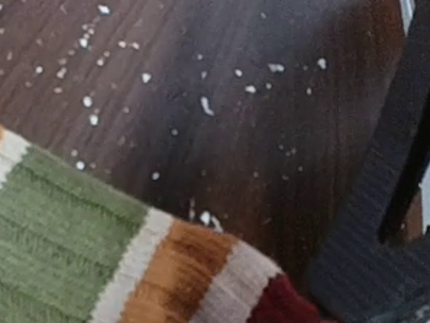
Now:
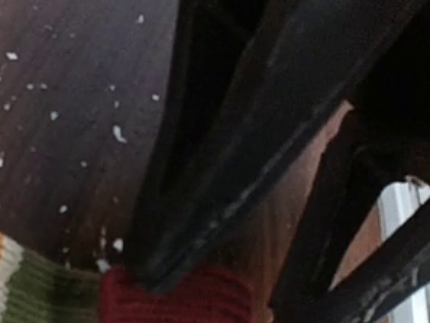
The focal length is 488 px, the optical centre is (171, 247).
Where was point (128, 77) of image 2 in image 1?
[213, 48]
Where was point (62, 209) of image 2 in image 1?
[155, 176]
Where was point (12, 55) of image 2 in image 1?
[104, 9]
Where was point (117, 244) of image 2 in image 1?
[204, 217]
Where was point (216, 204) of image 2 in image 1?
moved
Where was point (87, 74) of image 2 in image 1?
[176, 39]
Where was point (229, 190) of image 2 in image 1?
moved
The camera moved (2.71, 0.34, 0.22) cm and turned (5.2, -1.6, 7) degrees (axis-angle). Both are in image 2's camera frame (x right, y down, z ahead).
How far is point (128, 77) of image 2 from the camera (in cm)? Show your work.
Match in image 1: (213, 48)
Lens distortion: too large to triangulate
Depth ≈ 16.5 cm
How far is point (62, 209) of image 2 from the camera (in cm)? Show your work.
Match in image 1: (155, 176)
Lens distortion: small
With the camera's turn undone = (155, 176) rotated by (-5.2, 1.6, -7) degrees = (163, 222)
Parallax in x = 163 − 62 = 101 px
Pixels from centre = 163 − 171 = -8 px
Depth = (focal length × move right − pixels from centre × move ahead) ÷ parallax = (488 × 2.71 − (-8) × 0.22) ÷ 101 = (1322.48 − (-1.76)) ÷ 101 = 1324.24 ÷ 101 = 13.1 cm
